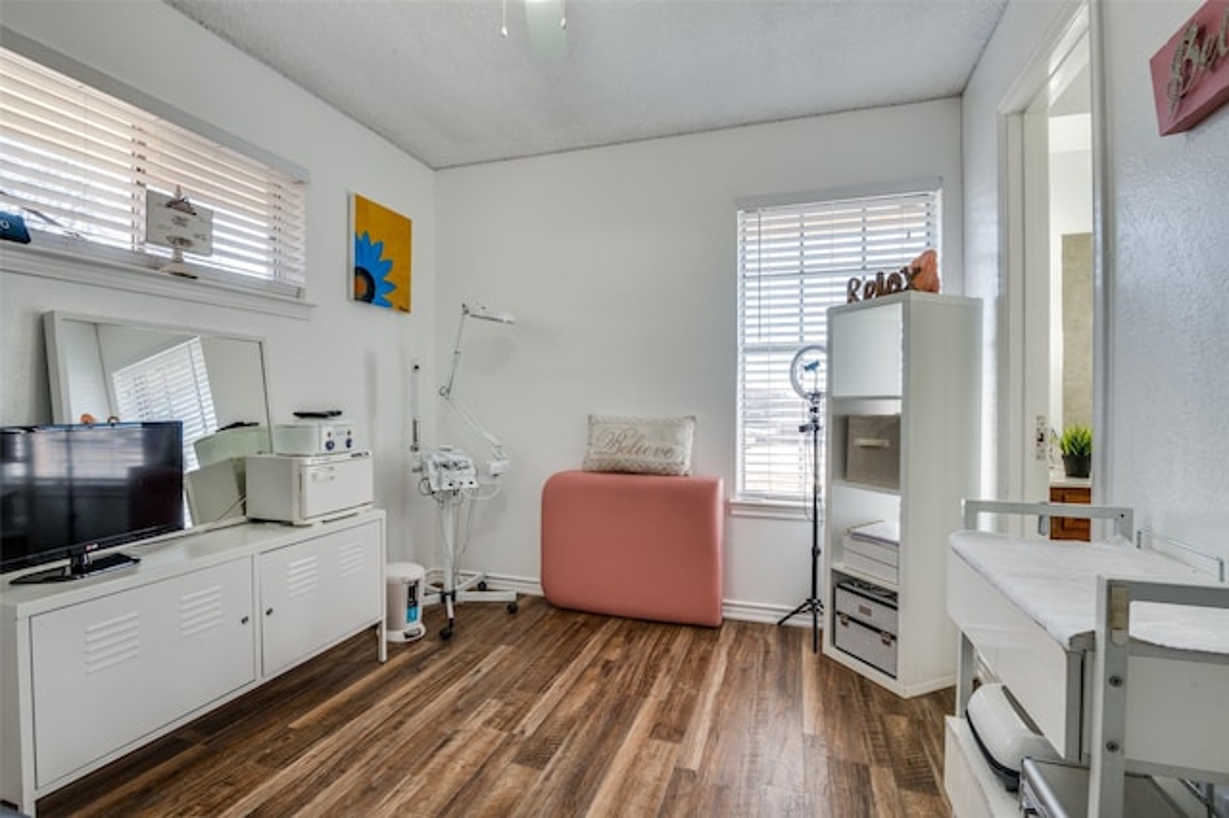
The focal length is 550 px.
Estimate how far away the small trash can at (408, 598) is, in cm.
273.2
